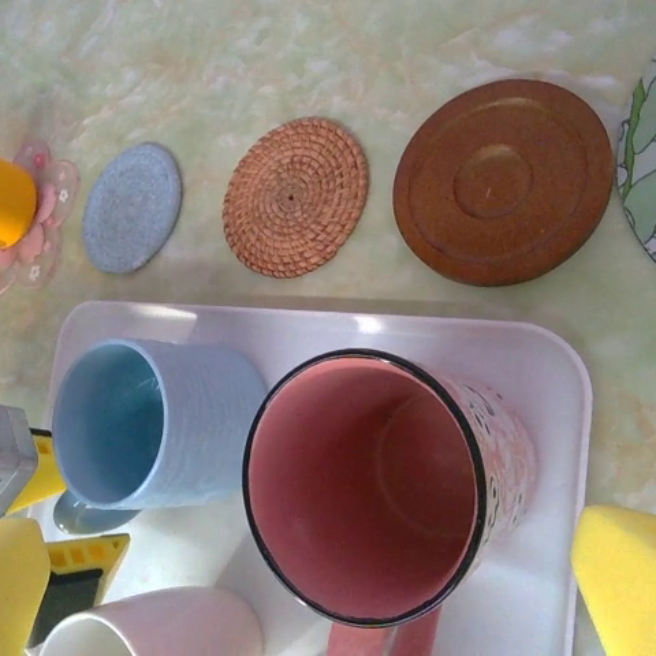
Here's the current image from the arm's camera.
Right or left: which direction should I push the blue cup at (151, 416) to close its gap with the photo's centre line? right
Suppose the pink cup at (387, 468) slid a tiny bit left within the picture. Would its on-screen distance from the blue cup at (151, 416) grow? no
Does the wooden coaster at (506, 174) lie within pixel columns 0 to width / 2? no
